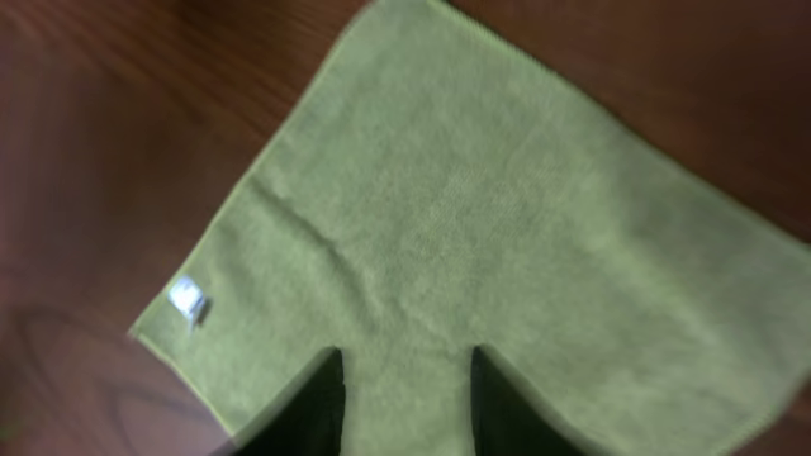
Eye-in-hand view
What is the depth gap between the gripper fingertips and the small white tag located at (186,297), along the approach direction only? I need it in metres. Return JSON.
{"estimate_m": 0.171}
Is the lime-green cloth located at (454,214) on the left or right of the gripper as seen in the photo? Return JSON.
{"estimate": "right"}
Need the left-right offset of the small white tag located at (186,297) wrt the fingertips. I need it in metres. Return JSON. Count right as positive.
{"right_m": -0.154}
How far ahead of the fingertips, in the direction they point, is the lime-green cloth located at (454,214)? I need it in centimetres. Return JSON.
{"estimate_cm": 14.7}
